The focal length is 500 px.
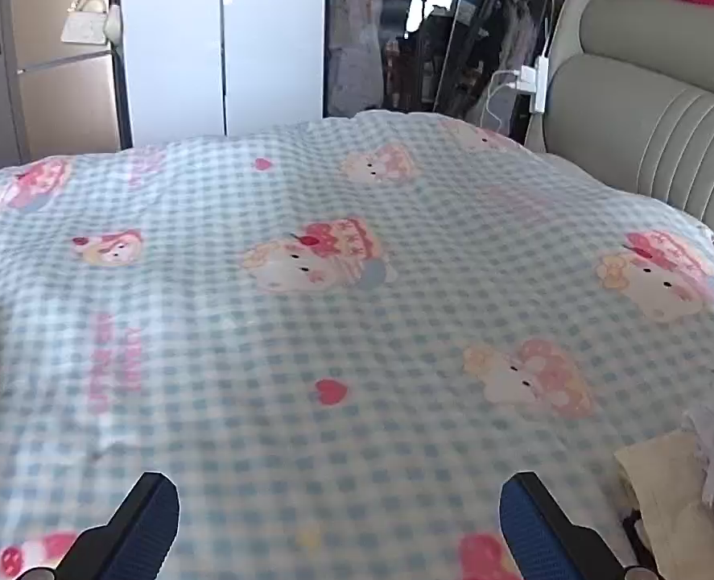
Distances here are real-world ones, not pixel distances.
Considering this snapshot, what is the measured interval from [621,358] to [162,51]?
1848 millimetres

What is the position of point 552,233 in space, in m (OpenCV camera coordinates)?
(0.306, -0.094, 0.741)

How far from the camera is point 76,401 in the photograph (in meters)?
0.457

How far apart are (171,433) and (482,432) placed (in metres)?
0.297

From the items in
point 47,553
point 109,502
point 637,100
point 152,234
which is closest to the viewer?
point 47,553

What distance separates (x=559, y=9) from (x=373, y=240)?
1.104 m

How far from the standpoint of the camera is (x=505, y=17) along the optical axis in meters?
1.826

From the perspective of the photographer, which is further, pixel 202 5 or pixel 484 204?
pixel 202 5

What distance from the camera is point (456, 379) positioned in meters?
0.519

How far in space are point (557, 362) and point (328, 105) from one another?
1.685 m

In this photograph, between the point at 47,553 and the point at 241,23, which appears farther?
the point at 241,23

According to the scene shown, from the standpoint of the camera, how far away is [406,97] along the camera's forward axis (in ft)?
6.603

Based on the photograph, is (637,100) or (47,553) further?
(637,100)

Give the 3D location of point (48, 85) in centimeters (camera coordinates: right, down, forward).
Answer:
(-125.6, -89.4, 167.1)

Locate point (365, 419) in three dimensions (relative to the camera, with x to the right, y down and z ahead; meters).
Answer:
(0.008, 0.122, 0.464)

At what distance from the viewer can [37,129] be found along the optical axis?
5.772 feet

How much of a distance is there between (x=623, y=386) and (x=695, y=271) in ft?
0.909

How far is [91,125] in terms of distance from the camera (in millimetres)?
1800

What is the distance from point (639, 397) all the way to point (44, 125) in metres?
2.242

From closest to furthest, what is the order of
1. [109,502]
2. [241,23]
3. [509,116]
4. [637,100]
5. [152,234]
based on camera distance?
[109,502] < [152,234] < [637,100] < [509,116] < [241,23]

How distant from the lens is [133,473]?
39.0 cm

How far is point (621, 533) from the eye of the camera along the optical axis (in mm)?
351

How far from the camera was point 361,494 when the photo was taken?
38.9 centimetres
